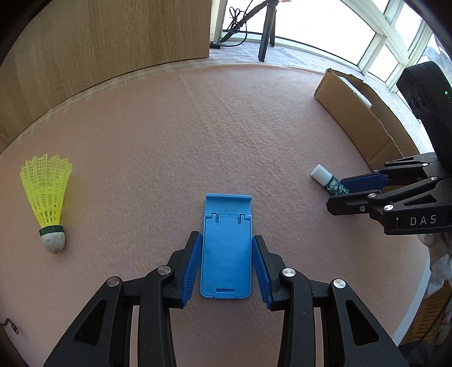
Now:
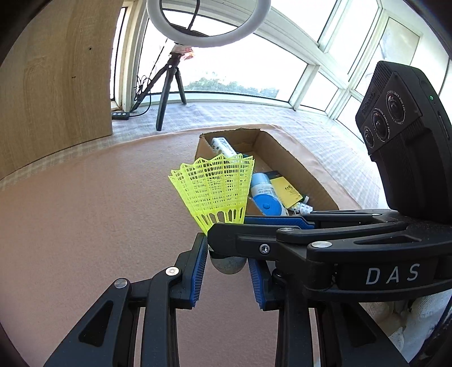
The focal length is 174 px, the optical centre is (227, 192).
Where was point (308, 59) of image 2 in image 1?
[377, 29]
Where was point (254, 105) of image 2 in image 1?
[332, 61]
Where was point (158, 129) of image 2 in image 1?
[261, 60]
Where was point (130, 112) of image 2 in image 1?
[221, 42]
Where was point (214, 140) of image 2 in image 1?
[339, 77]
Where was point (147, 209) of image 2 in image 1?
[287, 128]
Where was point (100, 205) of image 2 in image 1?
[224, 117]
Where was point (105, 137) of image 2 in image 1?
[199, 59]
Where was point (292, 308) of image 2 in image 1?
on the gripper
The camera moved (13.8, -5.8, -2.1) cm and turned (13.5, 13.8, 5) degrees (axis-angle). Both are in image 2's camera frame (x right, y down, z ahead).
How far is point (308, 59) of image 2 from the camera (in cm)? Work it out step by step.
Match in image 1: (377, 29)
Lens distortion: too large to triangulate
Depth by eye ≈ 63.5 cm
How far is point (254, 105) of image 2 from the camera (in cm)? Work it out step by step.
Match in image 1: (332, 61)
Lens distortion: too large to triangulate
Depth by eye ≈ 70.6 cm
